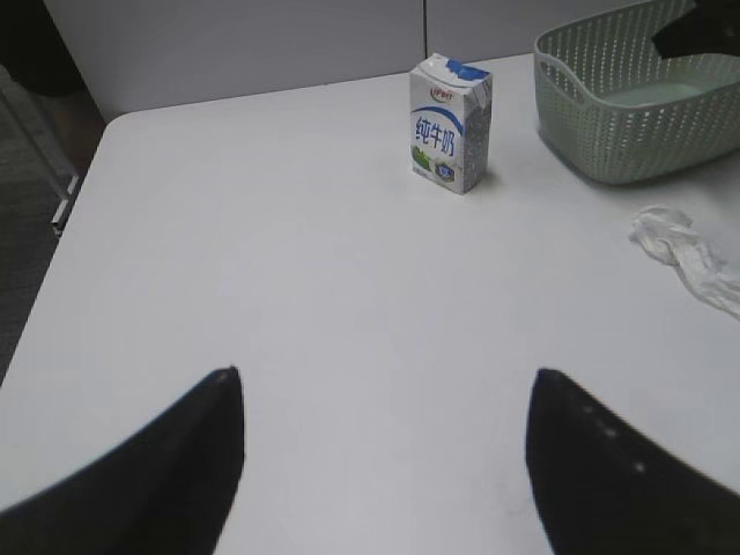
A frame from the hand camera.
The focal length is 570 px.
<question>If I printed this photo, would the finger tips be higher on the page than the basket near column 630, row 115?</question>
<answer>No.</answer>
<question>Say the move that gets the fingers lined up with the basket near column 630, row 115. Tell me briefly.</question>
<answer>192 mm right and 19 mm up.</answer>
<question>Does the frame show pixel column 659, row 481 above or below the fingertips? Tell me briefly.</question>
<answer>In the frame, pixel column 659, row 481 is below the fingertips.</answer>
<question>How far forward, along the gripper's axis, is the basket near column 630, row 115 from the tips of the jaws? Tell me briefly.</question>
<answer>Something like 342 mm.</answer>
